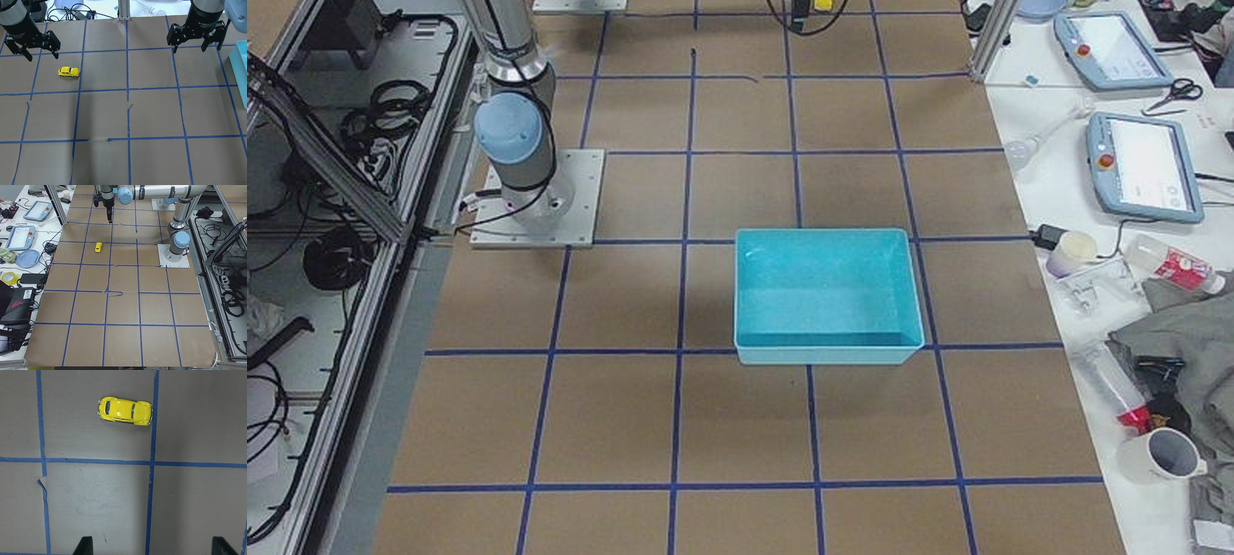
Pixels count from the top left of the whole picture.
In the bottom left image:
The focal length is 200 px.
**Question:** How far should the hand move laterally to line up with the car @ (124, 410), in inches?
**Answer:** left: 1.4

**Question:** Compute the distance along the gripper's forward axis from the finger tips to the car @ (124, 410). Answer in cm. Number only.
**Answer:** 24.4

